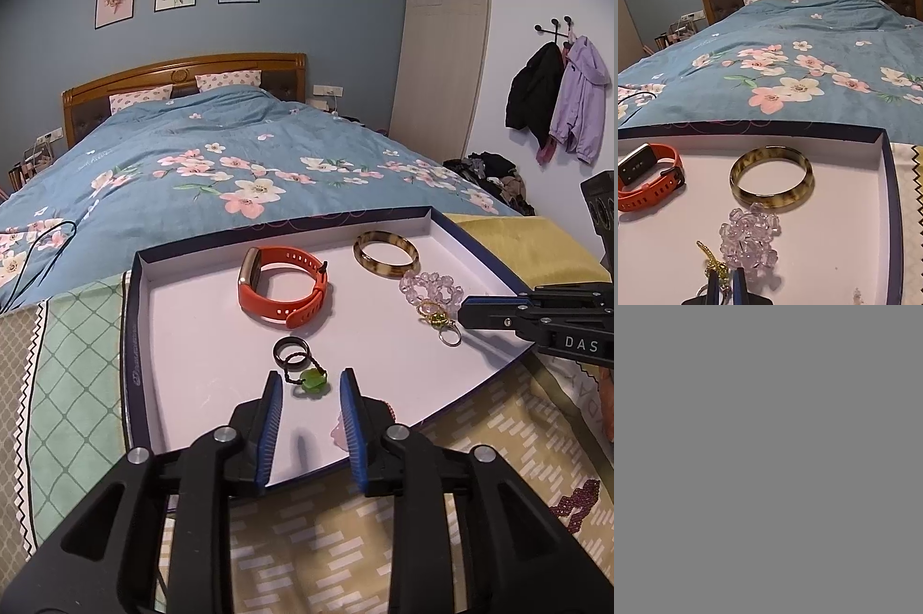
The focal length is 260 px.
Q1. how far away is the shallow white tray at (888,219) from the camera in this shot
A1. about 14.1 cm

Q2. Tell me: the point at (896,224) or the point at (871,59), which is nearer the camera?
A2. the point at (896,224)

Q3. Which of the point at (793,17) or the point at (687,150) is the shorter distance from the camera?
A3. the point at (687,150)

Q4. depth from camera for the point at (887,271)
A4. about 11.8 cm

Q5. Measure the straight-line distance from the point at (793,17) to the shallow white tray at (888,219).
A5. about 145.5 cm

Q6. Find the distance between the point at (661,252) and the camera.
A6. about 15.2 cm

